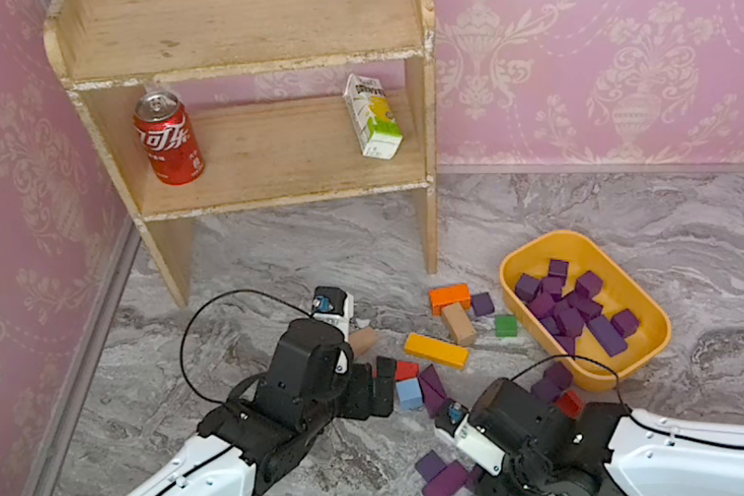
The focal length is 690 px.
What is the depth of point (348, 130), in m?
0.968
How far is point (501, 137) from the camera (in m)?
1.212
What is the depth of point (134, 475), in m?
0.892
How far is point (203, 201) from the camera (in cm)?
90.3
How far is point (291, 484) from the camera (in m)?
0.883
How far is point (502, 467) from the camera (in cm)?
76.2
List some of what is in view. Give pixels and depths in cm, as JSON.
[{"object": "red cola can on shelf", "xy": [173, 148], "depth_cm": 85.8}, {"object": "tan wood brick upright", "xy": [456, 318], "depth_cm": 101.1}, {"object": "wooden two-tier shelf", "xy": [266, 153], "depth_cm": 96.0}, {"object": "green white juice carton", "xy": [376, 127], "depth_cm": 91.2}]
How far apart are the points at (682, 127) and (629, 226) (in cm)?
20.3
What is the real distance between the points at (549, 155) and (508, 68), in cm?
20.6
